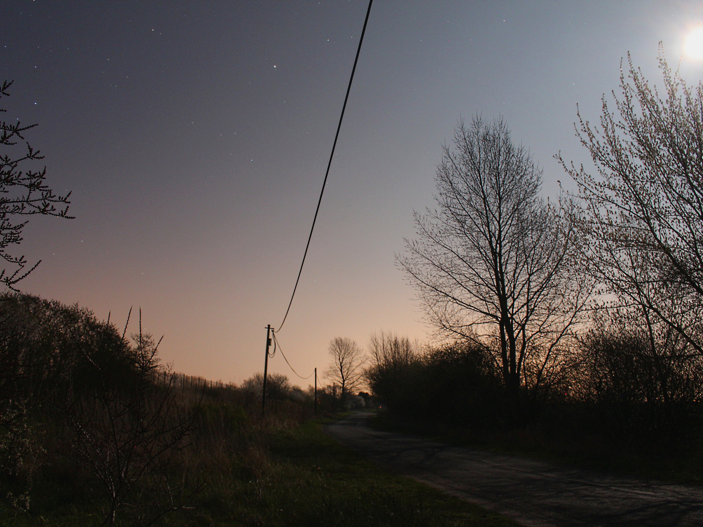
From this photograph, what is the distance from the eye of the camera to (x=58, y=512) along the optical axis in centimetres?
759

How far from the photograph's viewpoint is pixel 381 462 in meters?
12.0

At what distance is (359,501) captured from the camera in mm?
6210

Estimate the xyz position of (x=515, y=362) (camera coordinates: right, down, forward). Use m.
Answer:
(7.09, 4.27, 17.91)

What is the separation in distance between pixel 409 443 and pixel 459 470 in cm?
820

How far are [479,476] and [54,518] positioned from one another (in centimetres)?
823

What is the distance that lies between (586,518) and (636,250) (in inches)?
302

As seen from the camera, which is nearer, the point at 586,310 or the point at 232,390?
the point at 586,310

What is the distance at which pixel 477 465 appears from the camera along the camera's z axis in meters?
10.9

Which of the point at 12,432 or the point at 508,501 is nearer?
the point at 12,432

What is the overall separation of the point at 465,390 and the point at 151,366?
779 inches

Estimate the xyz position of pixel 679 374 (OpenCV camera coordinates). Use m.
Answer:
(8.77, 2.98, 11.08)

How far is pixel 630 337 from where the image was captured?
39.2 feet

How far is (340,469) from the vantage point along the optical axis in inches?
416

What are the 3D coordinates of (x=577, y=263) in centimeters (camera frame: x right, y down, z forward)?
(674, 1, 1237)

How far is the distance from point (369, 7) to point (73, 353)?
63.8 ft

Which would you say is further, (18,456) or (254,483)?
(254,483)

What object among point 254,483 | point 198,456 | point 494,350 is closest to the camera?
point 254,483

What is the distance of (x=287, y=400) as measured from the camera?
53.0m

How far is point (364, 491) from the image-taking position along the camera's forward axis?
24.1 ft

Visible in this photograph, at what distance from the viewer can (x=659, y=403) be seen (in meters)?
11.2

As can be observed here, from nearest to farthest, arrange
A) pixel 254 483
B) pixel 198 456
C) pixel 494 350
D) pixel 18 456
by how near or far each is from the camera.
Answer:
pixel 18 456
pixel 254 483
pixel 198 456
pixel 494 350

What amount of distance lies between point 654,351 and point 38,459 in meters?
15.8
